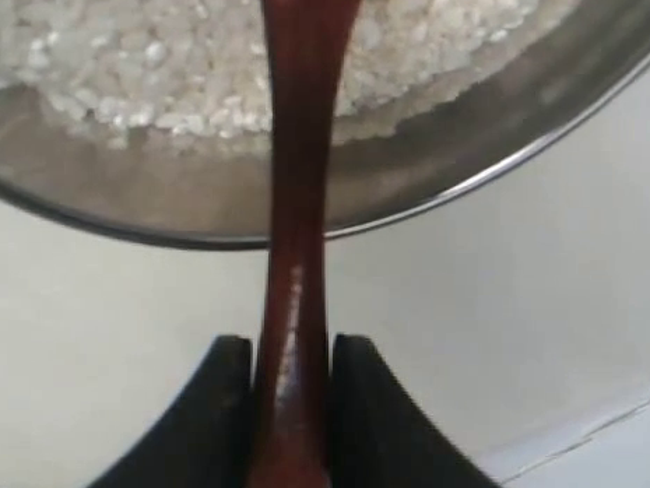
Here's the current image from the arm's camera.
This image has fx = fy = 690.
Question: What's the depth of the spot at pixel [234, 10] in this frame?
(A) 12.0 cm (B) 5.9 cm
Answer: A

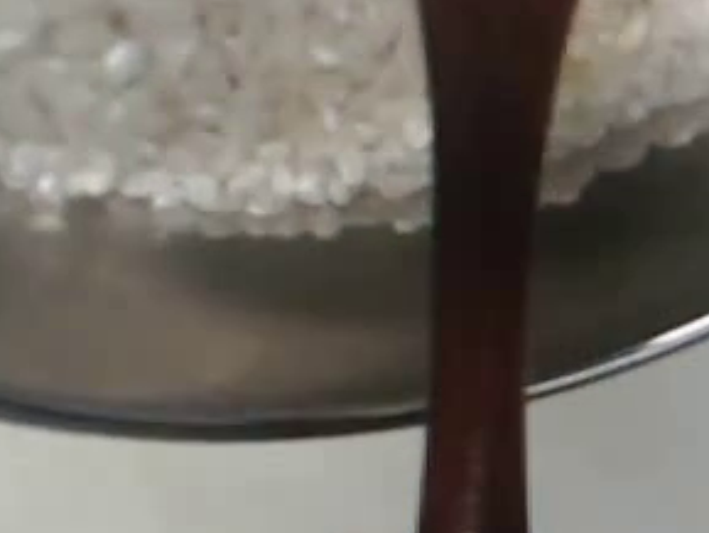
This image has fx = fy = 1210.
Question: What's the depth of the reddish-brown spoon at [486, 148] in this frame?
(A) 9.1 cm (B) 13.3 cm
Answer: A

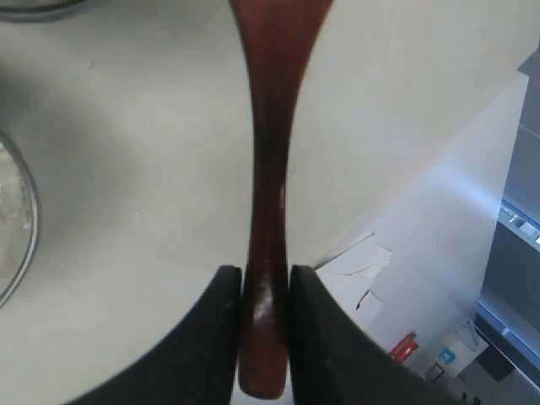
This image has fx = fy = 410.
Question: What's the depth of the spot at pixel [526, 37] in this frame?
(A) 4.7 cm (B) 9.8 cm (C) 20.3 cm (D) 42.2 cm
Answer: D

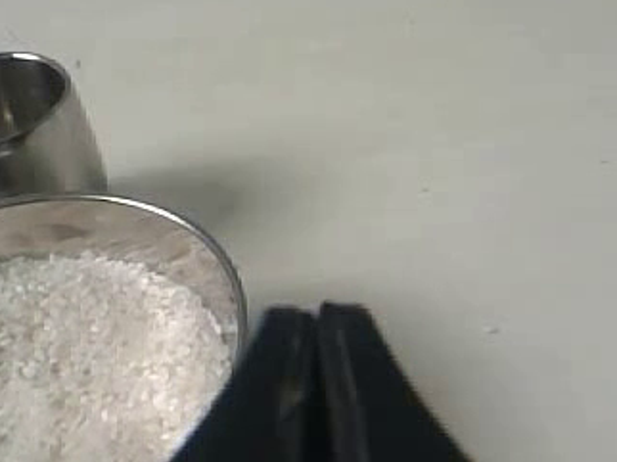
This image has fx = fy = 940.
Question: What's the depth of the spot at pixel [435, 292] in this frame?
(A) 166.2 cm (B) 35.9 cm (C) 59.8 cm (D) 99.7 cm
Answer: B

